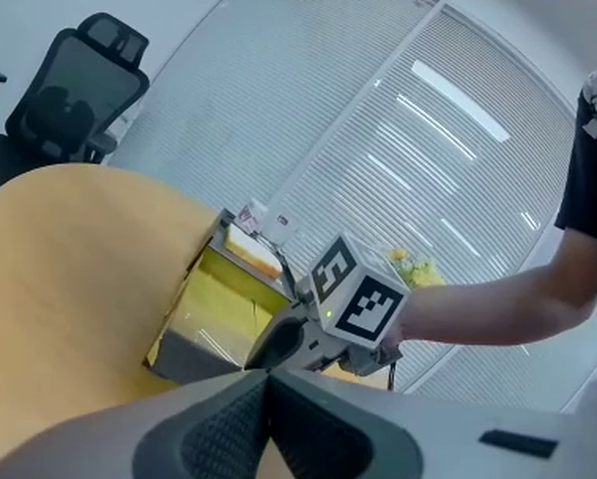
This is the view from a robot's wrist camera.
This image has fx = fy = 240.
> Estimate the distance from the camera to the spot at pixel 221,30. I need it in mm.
1074
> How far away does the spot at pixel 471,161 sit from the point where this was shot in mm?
967
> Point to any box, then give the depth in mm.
213,312, 322 mm
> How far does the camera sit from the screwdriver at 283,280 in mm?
Not visible
